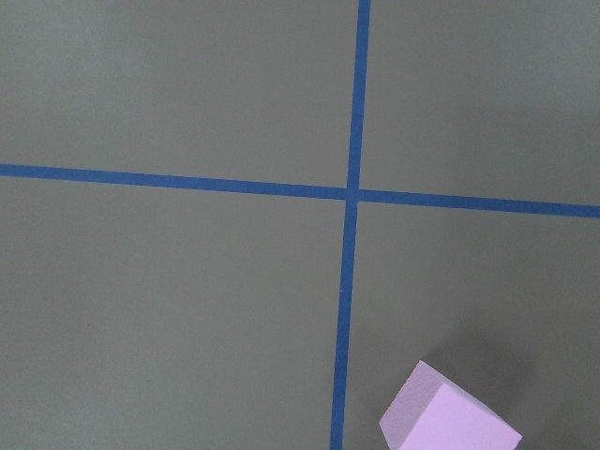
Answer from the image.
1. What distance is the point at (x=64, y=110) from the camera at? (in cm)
36.8 centimeters
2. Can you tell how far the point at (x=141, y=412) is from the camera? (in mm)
353 millimeters
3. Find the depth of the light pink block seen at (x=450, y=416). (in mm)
287 millimeters
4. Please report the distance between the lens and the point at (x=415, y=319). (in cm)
35.2 centimeters
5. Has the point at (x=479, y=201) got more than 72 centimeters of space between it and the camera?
no
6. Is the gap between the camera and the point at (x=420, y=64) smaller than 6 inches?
no
